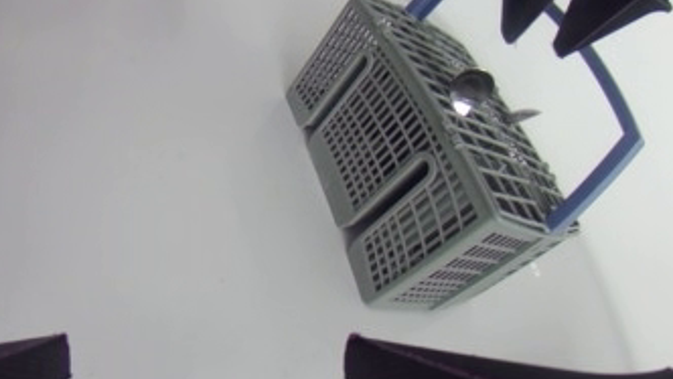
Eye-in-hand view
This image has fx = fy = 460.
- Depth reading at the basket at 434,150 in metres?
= 0.265
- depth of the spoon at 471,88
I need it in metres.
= 0.296
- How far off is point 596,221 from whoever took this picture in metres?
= 0.726
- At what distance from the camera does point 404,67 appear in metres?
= 0.294
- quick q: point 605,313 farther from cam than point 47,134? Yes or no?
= Yes
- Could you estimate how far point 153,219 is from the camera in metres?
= 0.250
